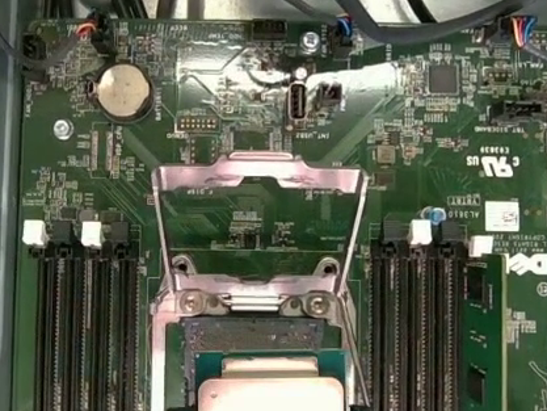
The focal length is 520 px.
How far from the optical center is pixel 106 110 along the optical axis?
0.633ft

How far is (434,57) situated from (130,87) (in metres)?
0.118

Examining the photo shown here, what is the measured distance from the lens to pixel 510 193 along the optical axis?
0.205 meters

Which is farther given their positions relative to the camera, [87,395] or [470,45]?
[470,45]

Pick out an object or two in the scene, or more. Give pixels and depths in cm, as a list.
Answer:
- open socket (251, 340): 17.7 cm
- green motherboard (454, 129): 20.5 cm

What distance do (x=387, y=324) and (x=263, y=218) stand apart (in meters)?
0.061

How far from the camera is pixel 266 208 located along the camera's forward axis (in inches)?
7.81

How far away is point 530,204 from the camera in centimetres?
20.5

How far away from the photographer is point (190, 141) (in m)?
0.198

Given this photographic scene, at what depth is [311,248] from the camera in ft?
0.651

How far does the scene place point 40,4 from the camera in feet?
0.683

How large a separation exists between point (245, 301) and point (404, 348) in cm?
6.1

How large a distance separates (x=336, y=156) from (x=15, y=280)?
0.130 m

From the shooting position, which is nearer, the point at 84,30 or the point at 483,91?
the point at 84,30

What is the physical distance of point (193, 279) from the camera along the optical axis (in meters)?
0.189

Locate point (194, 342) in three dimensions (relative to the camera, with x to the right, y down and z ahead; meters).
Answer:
(-0.028, 0.048, 0.182)

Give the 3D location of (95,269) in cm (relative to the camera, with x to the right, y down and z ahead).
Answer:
(-6.6, 2.4, 18.9)
